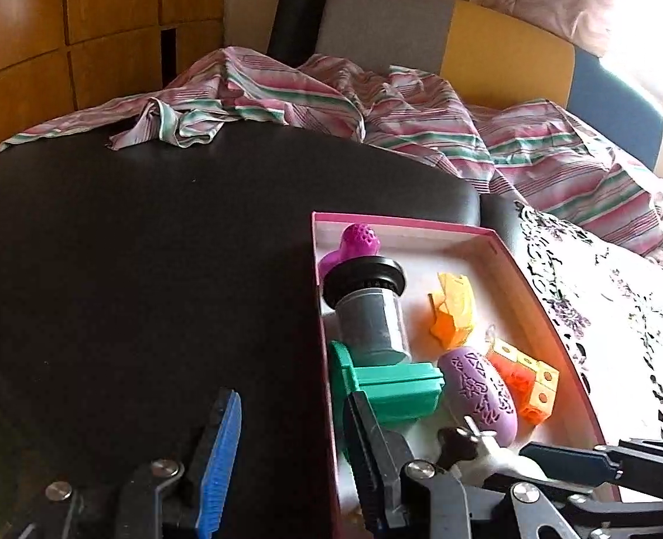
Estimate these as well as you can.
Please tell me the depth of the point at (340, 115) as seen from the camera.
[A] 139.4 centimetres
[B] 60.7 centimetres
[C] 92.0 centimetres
B
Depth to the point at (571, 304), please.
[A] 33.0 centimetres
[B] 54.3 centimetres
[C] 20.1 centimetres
A
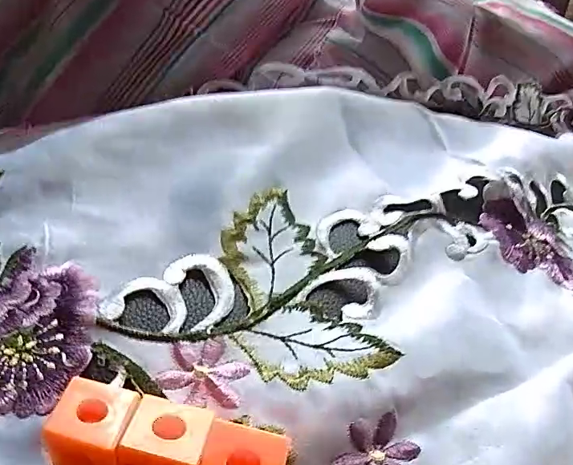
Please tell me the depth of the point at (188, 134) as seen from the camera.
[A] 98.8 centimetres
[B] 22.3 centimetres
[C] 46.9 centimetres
B
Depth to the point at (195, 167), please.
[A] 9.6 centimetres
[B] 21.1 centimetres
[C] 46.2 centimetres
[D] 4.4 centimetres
B
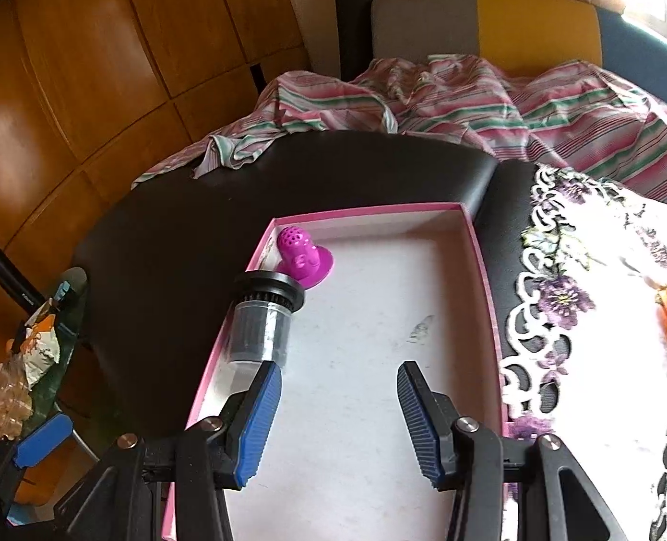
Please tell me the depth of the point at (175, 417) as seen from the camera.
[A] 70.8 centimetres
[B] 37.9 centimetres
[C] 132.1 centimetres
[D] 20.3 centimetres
D
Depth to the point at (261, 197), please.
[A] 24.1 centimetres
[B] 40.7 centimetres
B
